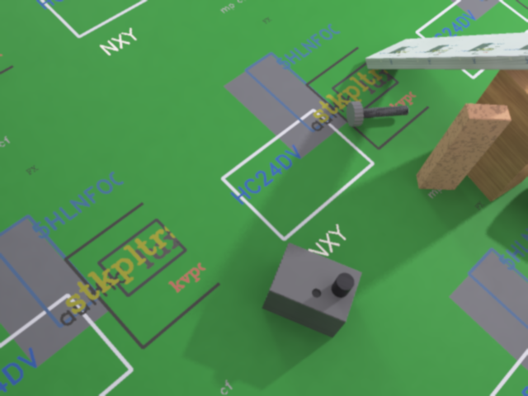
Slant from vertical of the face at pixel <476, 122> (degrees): 2
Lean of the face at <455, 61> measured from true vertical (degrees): 1
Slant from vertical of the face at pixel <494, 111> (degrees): 90
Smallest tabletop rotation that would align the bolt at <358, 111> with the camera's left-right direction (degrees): 11
